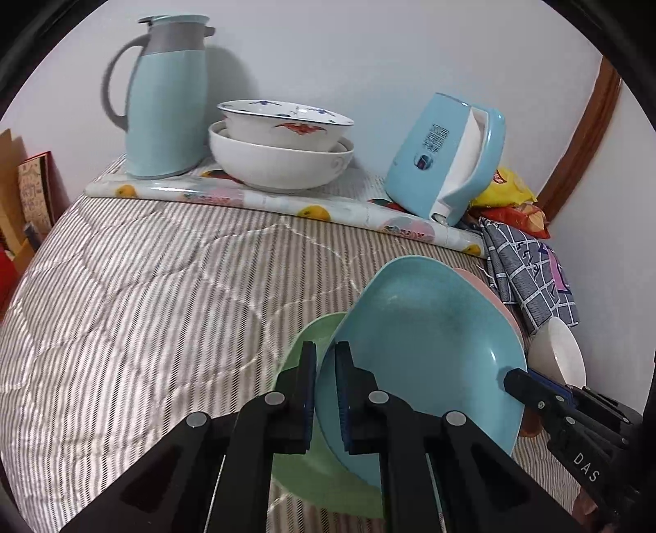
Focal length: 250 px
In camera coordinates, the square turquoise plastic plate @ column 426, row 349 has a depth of 147 millimetres.
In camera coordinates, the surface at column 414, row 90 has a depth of 319 millimetres.
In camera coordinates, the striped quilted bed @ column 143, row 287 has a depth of 185 millimetres.
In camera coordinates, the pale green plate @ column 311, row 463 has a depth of 131 millimetres.
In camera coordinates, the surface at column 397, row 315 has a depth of 151 millimetres.
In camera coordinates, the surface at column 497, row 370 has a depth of 135 millimetres.
